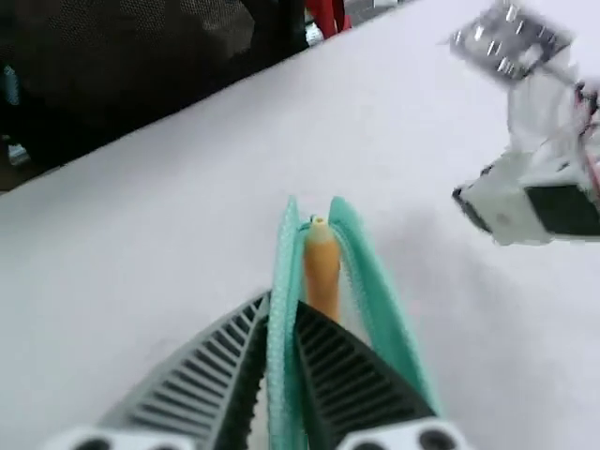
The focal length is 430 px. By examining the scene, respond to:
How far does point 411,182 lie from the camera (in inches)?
13.29

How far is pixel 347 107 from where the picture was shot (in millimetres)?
378

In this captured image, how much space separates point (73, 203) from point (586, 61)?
0.462m

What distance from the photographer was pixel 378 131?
36.4cm

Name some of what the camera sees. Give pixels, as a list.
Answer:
- teal pouch (380, 282)
- orange pen (321, 258)

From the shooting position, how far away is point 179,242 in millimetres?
331

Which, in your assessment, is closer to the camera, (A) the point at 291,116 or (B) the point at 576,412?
(B) the point at 576,412

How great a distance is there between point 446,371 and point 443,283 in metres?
0.058

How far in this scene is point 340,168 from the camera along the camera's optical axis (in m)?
0.351

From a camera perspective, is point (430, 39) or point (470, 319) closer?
point (470, 319)

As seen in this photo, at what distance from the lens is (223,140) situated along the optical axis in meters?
0.369

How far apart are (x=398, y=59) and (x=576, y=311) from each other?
0.256 metres

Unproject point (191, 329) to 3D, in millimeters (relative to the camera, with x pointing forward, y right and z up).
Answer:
(301, -70, -77)

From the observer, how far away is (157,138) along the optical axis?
37.7 cm

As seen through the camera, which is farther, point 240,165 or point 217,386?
point 240,165

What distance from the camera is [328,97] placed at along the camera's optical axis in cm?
38.3

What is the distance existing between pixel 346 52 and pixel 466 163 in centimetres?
15.8

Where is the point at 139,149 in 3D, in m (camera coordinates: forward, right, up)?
(0.374, -0.133, 0.062)
